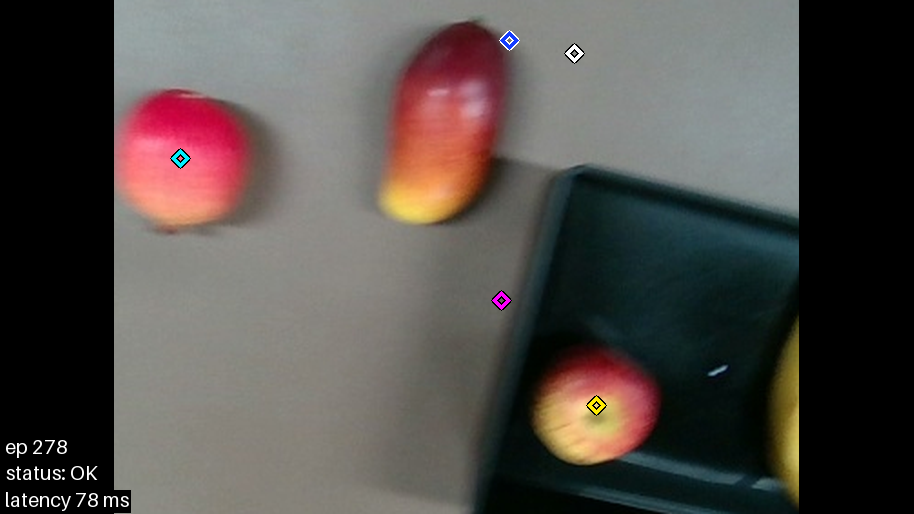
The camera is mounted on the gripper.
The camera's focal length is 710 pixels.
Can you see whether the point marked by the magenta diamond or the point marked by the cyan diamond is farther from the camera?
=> point marked by the magenta diamond
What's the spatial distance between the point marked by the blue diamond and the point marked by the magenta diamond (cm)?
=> 16.8
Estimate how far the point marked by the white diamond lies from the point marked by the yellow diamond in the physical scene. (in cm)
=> 22.0
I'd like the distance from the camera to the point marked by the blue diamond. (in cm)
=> 44.9
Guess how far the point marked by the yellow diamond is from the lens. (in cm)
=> 42.6
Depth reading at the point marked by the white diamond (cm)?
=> 45.1
